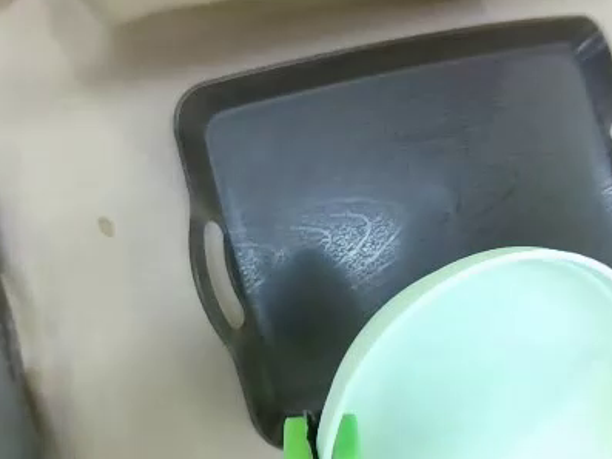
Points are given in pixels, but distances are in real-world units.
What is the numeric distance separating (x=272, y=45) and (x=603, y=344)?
351 millimetres

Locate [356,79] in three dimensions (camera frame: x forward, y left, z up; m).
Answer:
(0.411, -0.039, 0.113)

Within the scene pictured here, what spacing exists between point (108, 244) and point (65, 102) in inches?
4.61

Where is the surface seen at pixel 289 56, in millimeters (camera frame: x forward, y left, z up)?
(436, 13, 140)

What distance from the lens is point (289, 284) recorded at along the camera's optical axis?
0.398 meters

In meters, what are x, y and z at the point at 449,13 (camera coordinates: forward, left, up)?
(0.451, -0.125, 0.188)

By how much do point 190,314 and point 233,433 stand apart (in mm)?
101

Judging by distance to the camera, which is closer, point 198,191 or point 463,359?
point 463,359

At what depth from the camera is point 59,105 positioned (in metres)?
0.400

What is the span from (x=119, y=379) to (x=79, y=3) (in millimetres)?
303

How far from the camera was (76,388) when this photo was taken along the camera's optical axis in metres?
0.396

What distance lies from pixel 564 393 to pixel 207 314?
30.0 centimetres

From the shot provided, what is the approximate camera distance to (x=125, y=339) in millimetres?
407

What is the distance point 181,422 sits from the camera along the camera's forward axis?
41.4 centimetres

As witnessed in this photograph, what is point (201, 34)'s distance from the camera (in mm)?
424

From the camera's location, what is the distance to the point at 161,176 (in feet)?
1.353

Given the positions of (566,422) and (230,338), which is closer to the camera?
(566,422)

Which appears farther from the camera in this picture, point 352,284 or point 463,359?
point 352,284

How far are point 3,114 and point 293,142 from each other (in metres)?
0.229

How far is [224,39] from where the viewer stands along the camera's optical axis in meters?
0.427

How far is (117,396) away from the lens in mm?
404
